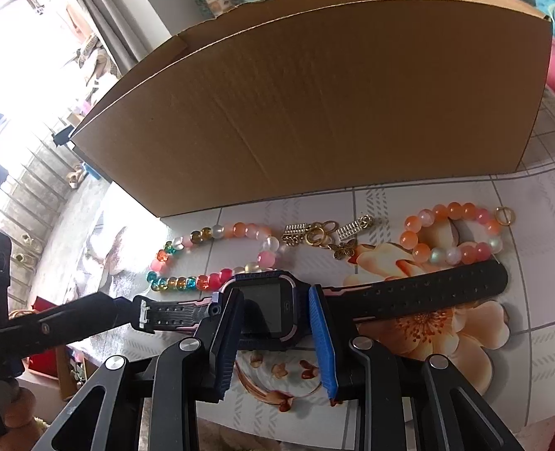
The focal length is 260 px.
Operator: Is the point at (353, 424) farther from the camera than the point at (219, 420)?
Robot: No.
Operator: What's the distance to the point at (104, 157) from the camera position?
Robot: 150 mm.
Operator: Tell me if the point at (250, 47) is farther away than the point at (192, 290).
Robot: No.
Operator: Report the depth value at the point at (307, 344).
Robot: 121 mm.
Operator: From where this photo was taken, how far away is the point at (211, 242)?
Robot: 182 mm.
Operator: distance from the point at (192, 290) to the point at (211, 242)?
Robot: 38 mm.
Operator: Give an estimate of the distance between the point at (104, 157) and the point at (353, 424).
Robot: 224 mm.
